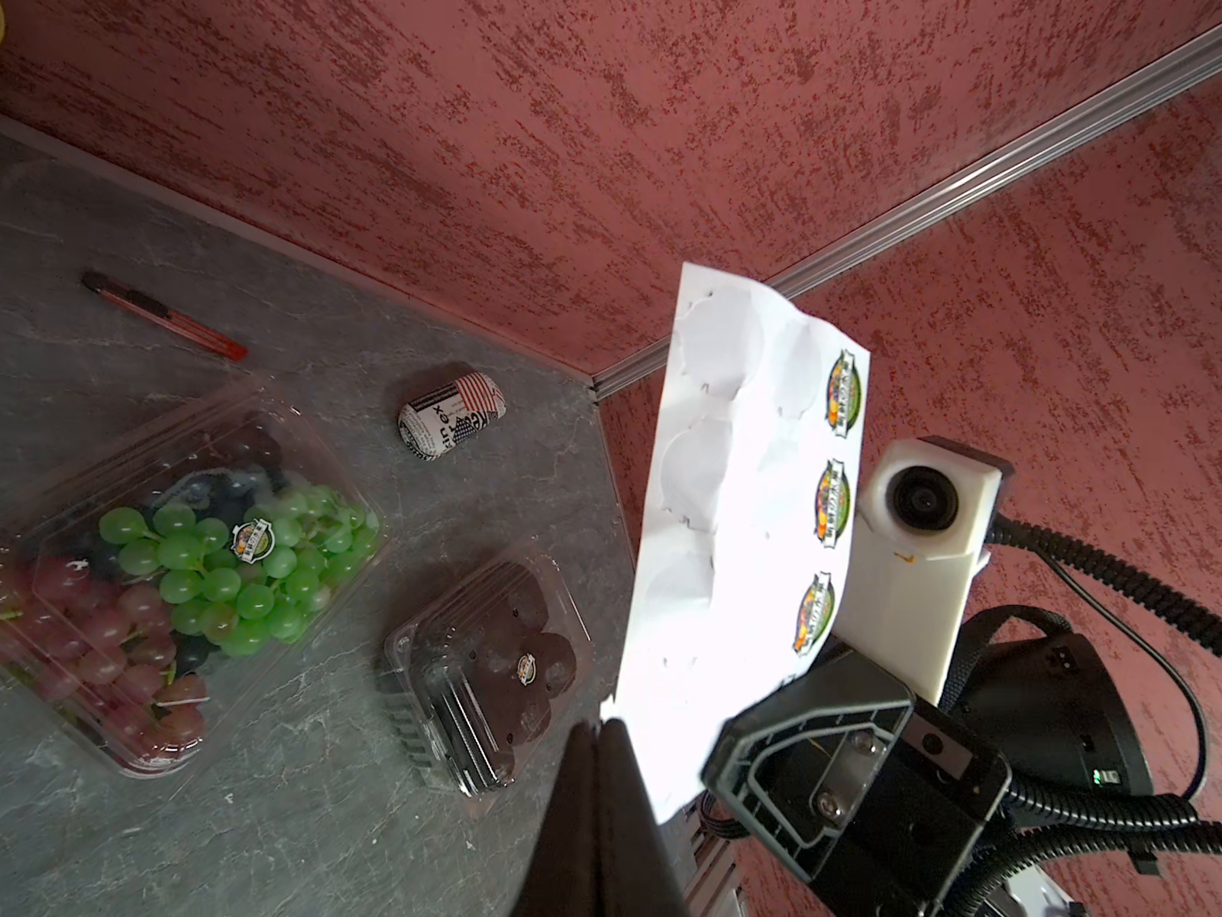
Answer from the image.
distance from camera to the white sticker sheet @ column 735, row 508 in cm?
It's about 11.6 cm away.
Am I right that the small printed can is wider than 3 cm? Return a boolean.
True
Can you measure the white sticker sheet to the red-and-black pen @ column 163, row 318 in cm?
~45.0 cm
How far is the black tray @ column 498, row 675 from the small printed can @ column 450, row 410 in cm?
I'd say 26.2 cm.
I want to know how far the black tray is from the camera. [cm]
42.1 cm, roughly.
